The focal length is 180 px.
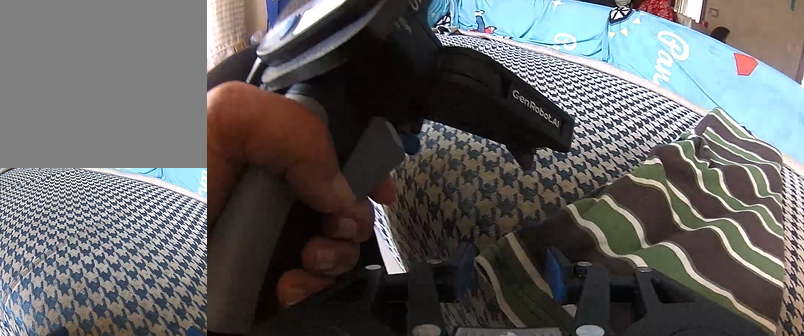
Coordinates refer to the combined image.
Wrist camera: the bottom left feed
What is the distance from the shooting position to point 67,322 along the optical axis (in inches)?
6.77

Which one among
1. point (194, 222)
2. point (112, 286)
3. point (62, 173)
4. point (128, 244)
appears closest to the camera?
point (112, 286)

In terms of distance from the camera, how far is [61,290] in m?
0.20

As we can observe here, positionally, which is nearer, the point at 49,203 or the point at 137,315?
the point at 137,315

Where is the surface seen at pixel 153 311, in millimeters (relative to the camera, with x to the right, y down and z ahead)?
(52, 61, 177)

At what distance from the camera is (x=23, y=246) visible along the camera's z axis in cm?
26.4

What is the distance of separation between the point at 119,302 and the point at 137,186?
16.08 inches

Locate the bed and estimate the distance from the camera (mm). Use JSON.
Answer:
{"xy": [99, 240], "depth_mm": 283}

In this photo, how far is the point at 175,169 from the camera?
511 mm

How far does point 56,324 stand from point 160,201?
1.222 feet

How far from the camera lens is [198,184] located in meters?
0.48

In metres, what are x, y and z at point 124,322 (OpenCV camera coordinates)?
(0.020, 0.069, 0.169)

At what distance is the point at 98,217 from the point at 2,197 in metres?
0.32

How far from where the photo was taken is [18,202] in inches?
16.28

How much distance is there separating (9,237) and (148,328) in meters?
0.26

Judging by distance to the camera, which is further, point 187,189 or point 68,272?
point 187,189

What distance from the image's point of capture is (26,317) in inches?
7.24

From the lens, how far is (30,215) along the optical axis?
0.35 meters
